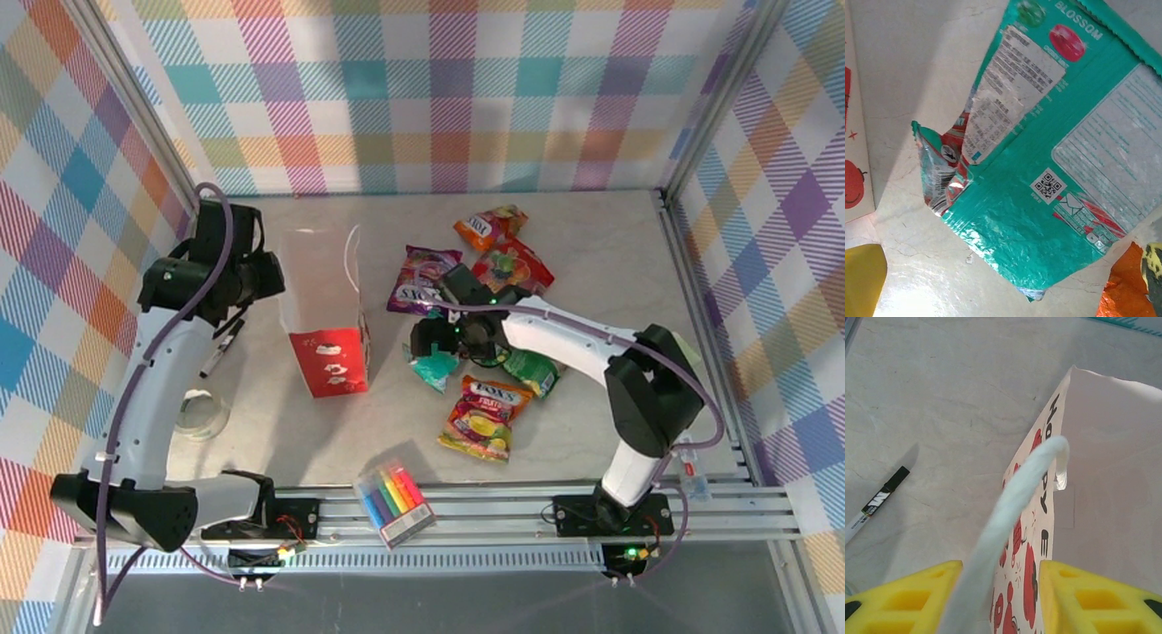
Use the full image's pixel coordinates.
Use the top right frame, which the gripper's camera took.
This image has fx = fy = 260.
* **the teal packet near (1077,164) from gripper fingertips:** 4.7 cm
